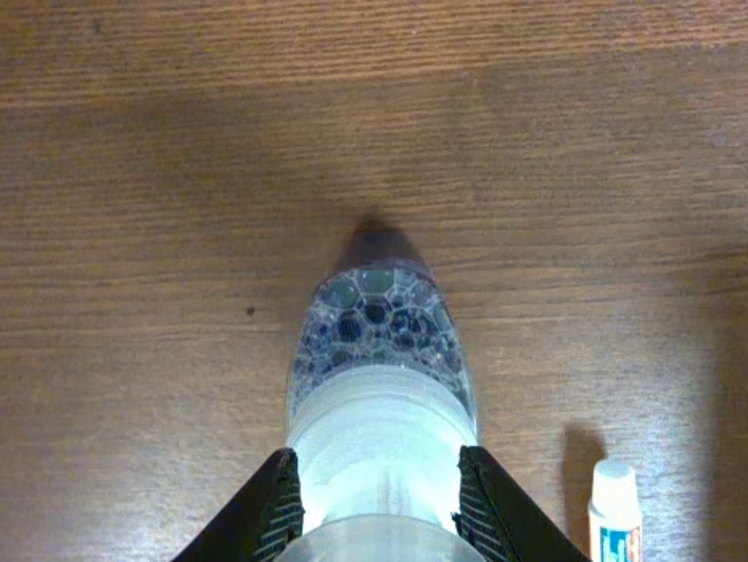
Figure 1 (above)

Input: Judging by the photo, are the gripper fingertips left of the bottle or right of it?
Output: left
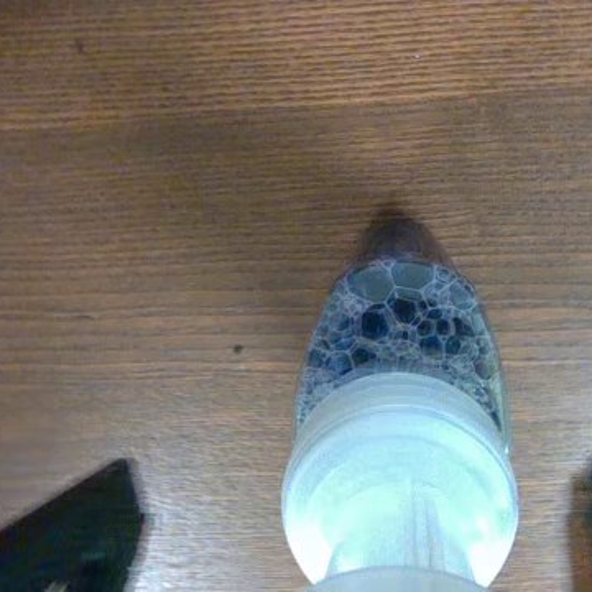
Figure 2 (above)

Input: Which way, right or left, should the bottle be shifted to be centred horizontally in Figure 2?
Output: left
